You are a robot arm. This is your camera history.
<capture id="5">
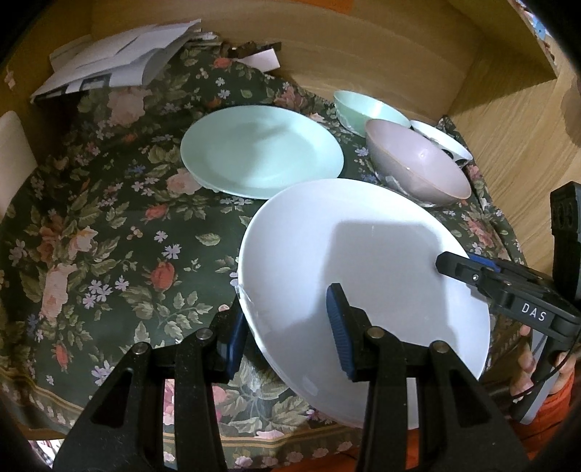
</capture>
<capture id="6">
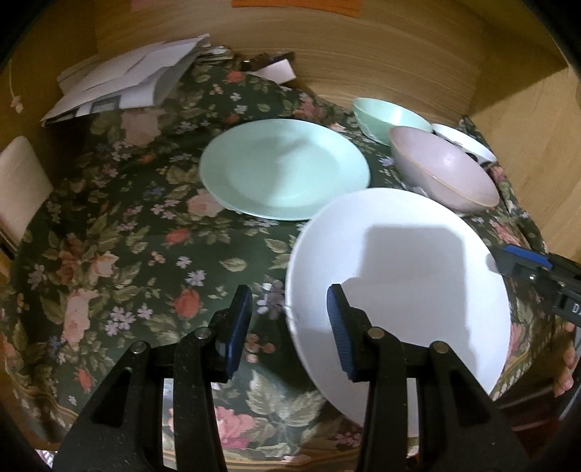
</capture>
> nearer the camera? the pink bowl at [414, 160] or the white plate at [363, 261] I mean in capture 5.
The white plate.
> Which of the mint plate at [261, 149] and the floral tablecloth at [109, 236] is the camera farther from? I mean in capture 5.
The mint plate.
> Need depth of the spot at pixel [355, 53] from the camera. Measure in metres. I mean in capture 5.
0.295 m.
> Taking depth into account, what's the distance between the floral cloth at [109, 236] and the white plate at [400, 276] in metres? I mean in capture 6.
0.266 m.
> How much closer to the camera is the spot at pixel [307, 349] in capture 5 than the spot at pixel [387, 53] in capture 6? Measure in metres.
0.174 m.
